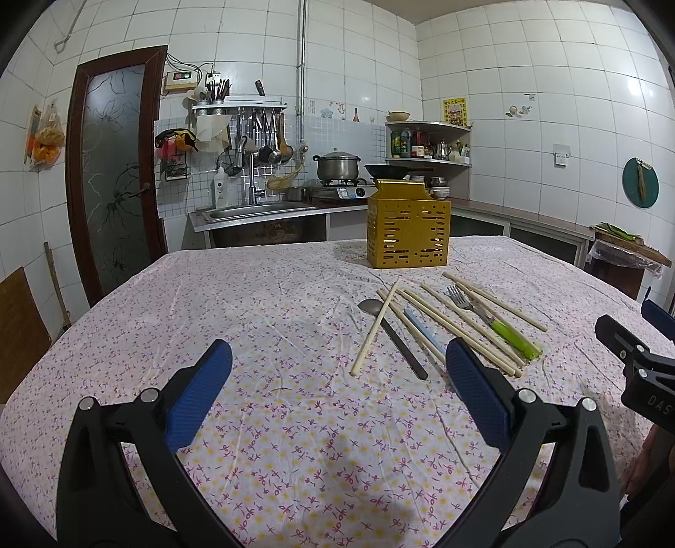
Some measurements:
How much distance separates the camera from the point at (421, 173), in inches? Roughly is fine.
85 in.
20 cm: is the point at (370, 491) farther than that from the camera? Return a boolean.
False
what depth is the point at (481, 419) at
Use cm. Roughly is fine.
7 cm.
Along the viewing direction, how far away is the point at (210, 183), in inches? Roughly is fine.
54 in.
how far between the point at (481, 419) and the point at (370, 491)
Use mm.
99 mm.
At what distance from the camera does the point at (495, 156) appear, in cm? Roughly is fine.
169 cm.
